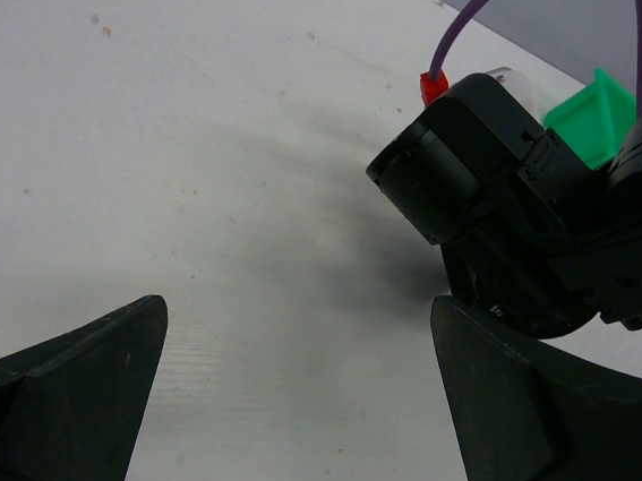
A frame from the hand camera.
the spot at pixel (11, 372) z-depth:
3 inches.
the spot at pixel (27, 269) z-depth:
9 inches.
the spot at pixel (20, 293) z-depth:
9 inches.
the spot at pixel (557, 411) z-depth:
3 inches.
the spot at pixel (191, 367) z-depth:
10 inches.
